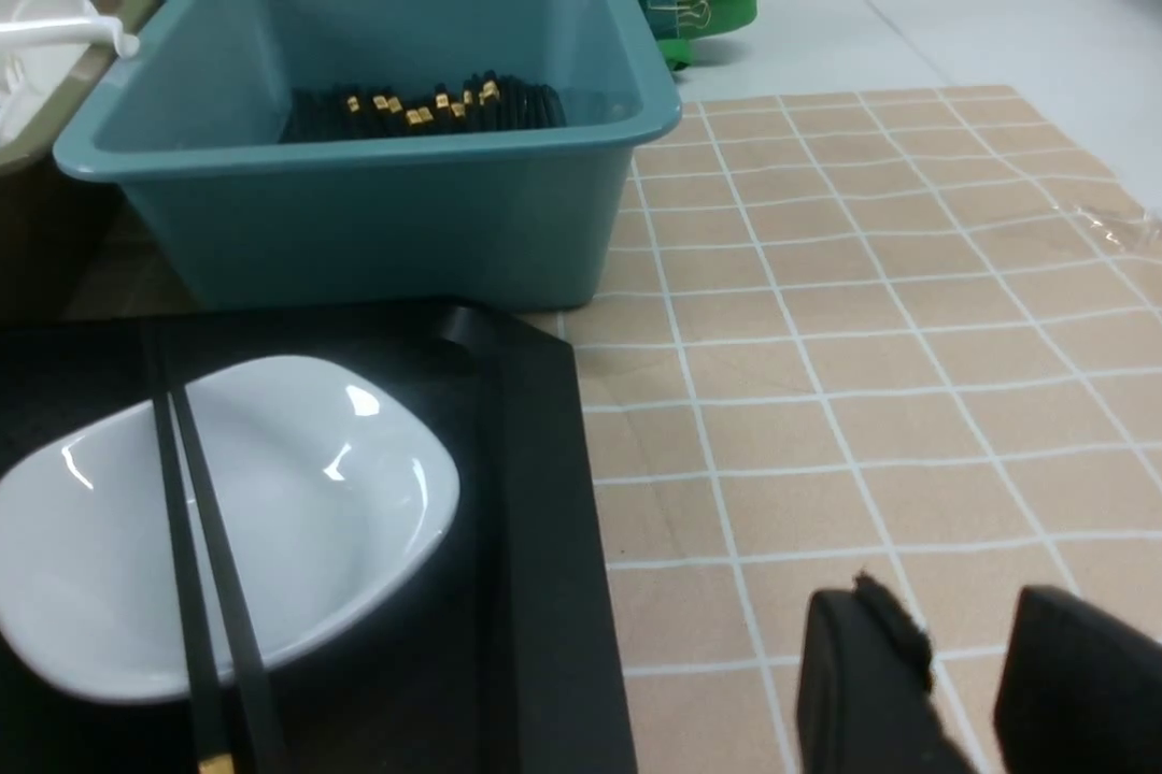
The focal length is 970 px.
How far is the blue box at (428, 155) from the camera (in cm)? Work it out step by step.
Actual size ≈ 20.9 cm
Edge pixels: (56, 155), (631, 155)
Apparent size = 631 − 56 = 575 px
Depth = focal length × actual size / apparent size = 970 × 20.9 / 575 = 35.3 cm
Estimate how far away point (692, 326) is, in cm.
42.7
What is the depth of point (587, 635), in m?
0.255
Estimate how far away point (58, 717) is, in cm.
27.4
